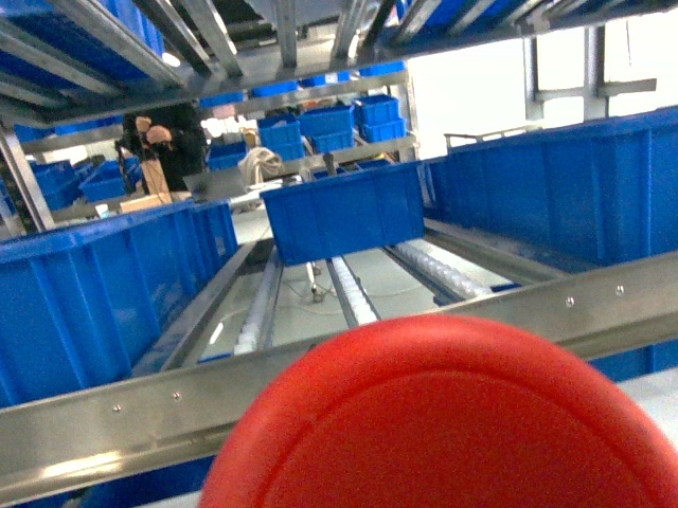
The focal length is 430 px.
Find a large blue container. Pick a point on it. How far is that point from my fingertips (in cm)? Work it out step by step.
Where the fingertips would meet: at (386, 358), depth ≈ 10.0 cm
Large blue container: at (358, 211), depth ≈ 91.7 cm
Forward = object depth − fingertip depth = 91.7 − 10.0 = 81.7 cm
Right of the fingertips ≈ 1.2 cm
Down from the fingertips ≈ -13.1 cm
Straight-line distance = √(forward² + right² + down²) = √(81.7² + 1.2² + (-13.1)²) = 82.8 cm
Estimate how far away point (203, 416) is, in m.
0.426
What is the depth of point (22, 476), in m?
0.417
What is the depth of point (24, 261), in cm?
37.7
